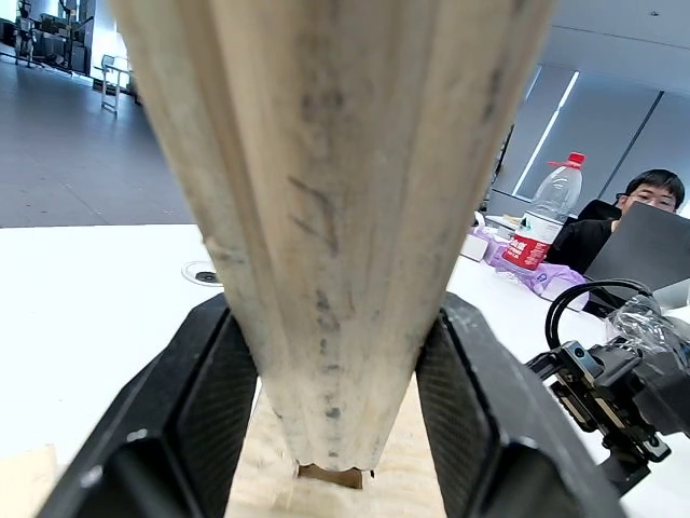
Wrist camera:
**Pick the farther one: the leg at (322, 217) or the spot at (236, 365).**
Looks like the spot at (236, 365).

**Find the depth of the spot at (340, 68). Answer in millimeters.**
Somewhere near 36 mm.

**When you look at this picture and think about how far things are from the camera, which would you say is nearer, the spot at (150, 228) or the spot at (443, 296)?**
The nearer one is the spot at (443, 296).

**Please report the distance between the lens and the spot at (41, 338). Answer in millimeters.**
Maybe 221 mm.

